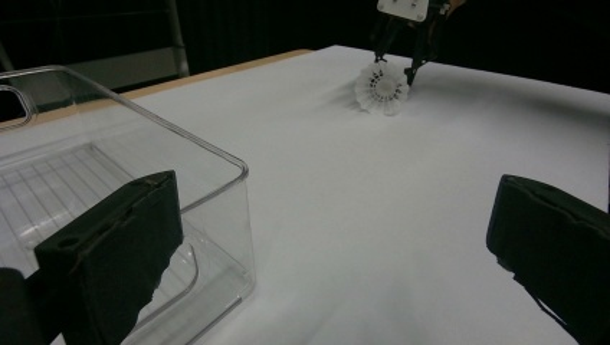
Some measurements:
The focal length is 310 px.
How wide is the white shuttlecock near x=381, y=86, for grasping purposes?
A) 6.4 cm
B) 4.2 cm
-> A
